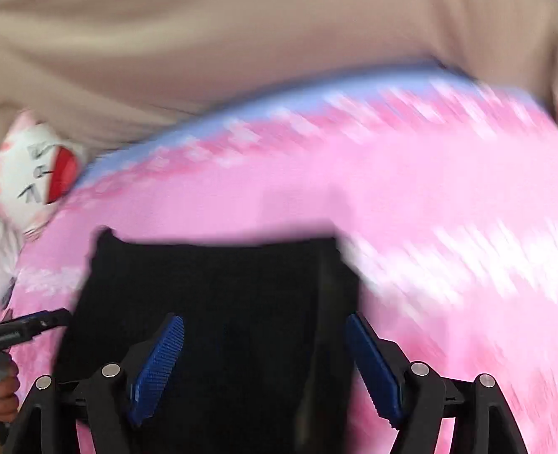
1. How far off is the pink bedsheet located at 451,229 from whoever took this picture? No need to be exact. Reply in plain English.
The photo places the pink bedsheet located at 451,229 at a depth of 8 inches.
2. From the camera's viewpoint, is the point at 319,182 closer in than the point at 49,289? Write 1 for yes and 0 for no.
1
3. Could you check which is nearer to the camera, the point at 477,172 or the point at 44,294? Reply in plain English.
Comparing the point at 477,172 and the point at 44,294, the smaller distance from the camera belongs to the point at 477,172.
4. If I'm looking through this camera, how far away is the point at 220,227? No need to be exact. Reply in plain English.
Seen from the camera, the point at 220,227 lies at a depth of 11 inches.
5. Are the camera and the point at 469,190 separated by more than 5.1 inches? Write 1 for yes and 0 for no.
1
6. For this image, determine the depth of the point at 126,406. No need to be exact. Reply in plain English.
Seen from the camera, the point at 126,406 lies at a depth of 2 inches.
